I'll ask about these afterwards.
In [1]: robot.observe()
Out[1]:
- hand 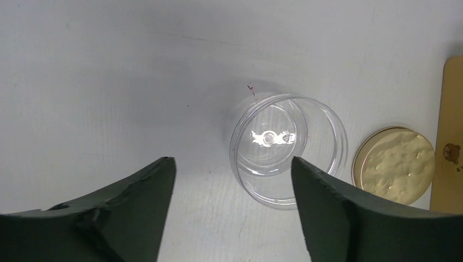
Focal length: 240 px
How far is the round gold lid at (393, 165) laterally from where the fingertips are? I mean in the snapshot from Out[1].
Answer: 15.6 cm to the right, roughly.
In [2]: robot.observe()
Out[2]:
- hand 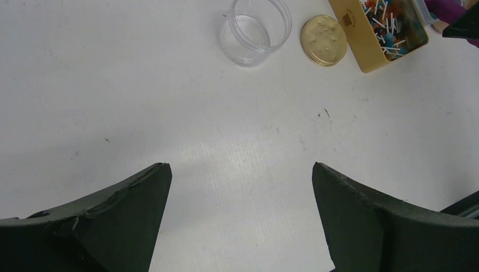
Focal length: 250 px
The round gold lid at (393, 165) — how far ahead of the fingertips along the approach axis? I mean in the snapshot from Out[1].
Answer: 4.2 cm from the fingertips.
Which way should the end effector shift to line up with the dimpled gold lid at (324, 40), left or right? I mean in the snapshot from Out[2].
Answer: From what I can see, right.
